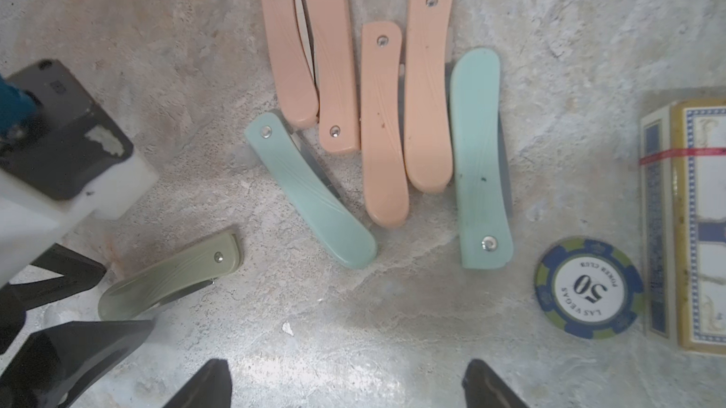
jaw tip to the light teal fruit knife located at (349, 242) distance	69 mm
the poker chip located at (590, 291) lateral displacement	105 mm right
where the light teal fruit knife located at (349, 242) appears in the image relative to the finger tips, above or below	above
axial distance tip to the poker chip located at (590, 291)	42 mm
